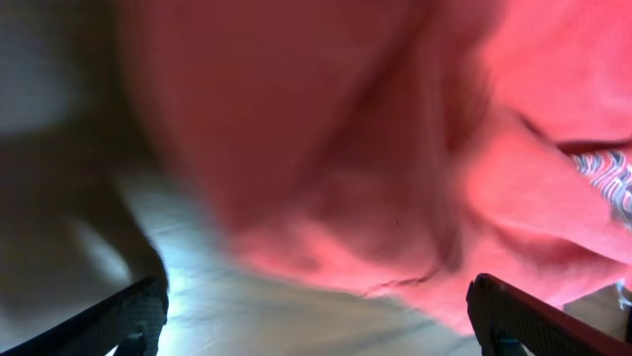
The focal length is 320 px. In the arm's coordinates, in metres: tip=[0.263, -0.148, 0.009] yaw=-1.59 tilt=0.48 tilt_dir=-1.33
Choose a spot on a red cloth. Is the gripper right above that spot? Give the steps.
Red cloth: at (345, 148)
Going straight down, the gripper lands at: (289, 257)
Gap right in the image ≈ 0.021 m
Gap up in the image ≈ 0.036 m
Image right, in the arm's axes = (cos(yaw), sin(yaw)) = (cos(-1.59), sin(-1.59)) = (-0.019, -1.000)
Image up, in the arm's axes = (-sin(yaw), cos(yaw)) = (1.000, -0.019)
Move = gap right × image right + gap up × image up = 0.021 × (-0.019, -1.000) + 0.036 × (1.000, -0.019) = (0.036, -0.022) m
Target = tip + move = (0.263, -0.148) + (0.036, -0.022) = (0.299, -0.170) m
Distance to move = √(0.036² + (-0.022)²) = 0.042 m
Lined up (within 0.02 m)? 0.042 ≥ 0.02, so no
